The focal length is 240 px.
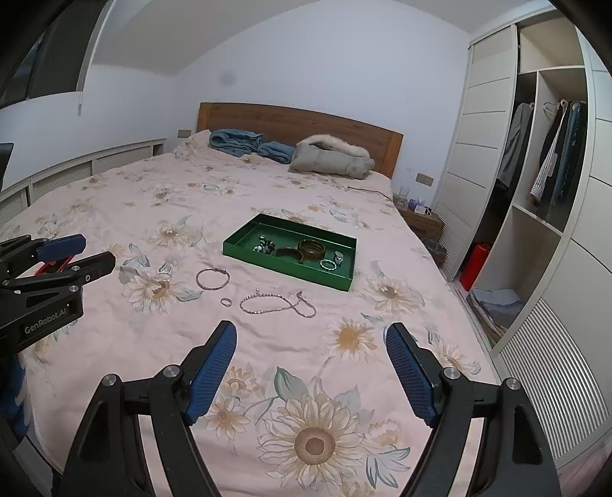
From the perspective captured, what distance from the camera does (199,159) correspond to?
142.5cm

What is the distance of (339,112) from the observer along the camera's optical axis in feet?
5.57

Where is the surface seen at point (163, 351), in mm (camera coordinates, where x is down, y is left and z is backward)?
(133, 215, -276)

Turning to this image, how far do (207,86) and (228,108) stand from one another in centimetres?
38.2

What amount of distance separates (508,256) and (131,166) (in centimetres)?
248.2

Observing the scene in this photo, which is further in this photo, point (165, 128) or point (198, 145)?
point (165, 128)

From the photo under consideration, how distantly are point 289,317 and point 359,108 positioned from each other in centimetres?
192.0

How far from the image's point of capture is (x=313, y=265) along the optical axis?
1.847 ft

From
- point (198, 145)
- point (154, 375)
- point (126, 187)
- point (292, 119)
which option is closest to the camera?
point (154, 375)

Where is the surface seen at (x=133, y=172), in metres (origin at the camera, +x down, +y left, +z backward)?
(-0.511, 1.027, -1.004)

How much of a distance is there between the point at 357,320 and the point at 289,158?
1472 mm

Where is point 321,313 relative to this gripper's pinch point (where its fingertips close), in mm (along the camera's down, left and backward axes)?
(59, -17, -292)

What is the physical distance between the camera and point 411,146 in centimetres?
176.3

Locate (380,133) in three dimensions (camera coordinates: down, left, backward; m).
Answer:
(-1.061, -0.579, -1.714)

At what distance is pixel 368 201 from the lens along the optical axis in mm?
1268

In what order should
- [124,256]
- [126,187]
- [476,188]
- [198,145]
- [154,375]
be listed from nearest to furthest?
[154,375]
[124,256]
[126,187]
[476,188]
[198,145]

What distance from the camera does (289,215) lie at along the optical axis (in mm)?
806

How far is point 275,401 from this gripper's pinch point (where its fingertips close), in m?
0.20

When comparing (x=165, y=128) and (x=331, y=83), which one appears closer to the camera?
(x=331, y=83)

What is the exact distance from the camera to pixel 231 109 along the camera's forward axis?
5.643 feet

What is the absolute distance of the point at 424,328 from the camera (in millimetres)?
422

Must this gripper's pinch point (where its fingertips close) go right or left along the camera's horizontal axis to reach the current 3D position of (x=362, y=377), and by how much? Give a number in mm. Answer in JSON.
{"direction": "right", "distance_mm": 74}

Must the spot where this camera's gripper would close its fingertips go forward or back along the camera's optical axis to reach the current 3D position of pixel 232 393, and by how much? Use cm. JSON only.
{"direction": "forward", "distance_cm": 12.9}

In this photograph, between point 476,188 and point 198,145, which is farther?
point 198,145

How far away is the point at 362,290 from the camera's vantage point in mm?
502

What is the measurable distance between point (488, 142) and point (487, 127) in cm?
13.9

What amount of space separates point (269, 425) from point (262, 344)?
0.434 ft
